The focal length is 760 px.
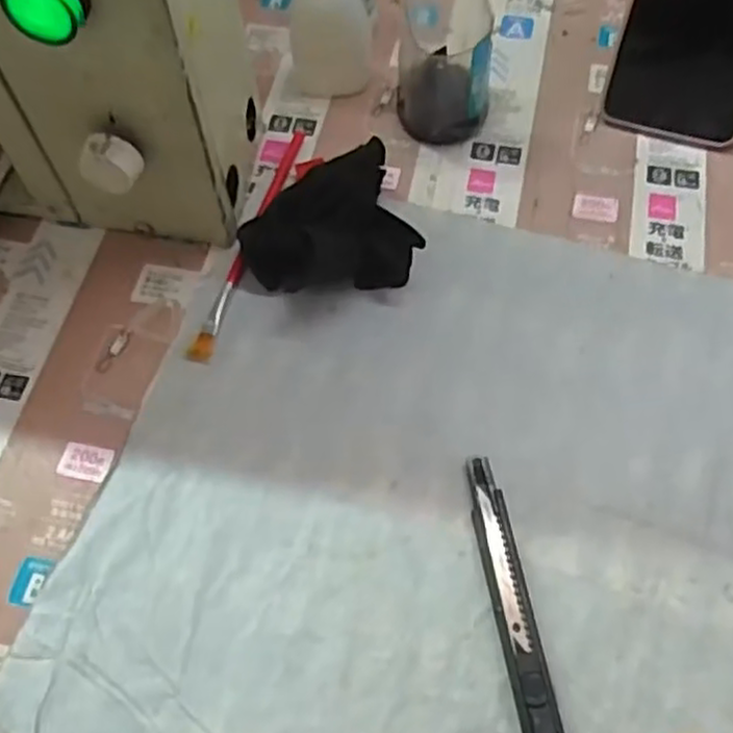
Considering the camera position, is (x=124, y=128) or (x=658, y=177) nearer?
(x=124, y=128)

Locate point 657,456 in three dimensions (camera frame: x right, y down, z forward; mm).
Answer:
(127, 39, 331)

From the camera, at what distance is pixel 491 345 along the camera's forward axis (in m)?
0.360

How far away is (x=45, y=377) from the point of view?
365 mm

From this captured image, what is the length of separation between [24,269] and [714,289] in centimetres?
35.1

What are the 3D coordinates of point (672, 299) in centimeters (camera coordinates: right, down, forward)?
(15.0, -3.3, 37.2)

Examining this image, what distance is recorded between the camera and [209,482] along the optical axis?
0.335 m

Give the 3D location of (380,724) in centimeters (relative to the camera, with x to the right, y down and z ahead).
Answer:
(0.5, 13.5, 28.6)

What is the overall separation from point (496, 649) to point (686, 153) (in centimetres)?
28.7

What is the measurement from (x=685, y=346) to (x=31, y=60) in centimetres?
31.5

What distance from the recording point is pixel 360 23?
1.390 feet

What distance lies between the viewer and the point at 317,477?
1.090ft

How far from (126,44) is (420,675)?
271 millimetres

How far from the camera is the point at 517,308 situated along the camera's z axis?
0.370m

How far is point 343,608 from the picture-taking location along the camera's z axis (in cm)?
30.7

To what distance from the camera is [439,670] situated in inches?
11.65

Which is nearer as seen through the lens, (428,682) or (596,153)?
(428,682)

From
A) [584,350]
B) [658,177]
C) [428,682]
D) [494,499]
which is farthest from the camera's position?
[658,177]

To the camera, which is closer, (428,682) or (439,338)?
(428,682)

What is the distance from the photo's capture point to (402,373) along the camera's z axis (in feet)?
1.165

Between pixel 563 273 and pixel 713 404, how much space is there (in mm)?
94

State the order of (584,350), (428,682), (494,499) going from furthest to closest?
(584,350) → (494,499) → (428,682)

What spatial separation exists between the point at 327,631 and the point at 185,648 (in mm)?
57
